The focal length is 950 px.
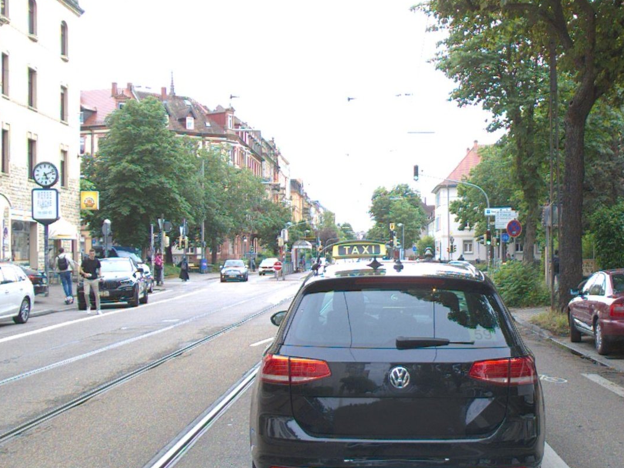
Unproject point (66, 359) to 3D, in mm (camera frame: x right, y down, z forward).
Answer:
(-3767, 1844, 15008)

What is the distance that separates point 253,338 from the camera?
1825 centimetres

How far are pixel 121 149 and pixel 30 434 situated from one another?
68.1 metres

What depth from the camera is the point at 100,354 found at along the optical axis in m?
15.6

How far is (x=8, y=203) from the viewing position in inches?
1831

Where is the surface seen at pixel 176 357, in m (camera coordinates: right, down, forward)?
(-2.10, 1.85, 15.13)

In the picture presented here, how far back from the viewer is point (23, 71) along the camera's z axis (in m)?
48.8

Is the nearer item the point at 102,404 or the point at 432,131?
the point at 102,404

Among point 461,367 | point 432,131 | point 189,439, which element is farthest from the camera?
point 432,131

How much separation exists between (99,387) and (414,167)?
4225 centimetres

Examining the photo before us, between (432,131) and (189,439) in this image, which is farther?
(432,131)

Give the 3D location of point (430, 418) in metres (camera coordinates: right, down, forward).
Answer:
(0.62, 0.92, 4.90)

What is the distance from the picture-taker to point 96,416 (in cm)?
946

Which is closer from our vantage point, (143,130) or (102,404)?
(102,404)

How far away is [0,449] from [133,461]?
133cm

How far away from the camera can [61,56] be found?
178 ft

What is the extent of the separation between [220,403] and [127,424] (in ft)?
4.74

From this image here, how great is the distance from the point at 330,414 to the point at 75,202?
53.6 meters

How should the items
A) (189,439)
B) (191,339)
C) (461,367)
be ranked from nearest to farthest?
(461,367)
(189,439)
(191,339)

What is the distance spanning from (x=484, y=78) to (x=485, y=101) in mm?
5719

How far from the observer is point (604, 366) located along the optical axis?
14072 mm

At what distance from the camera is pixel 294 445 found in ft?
16.2

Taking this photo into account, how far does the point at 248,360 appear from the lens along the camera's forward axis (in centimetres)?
1455
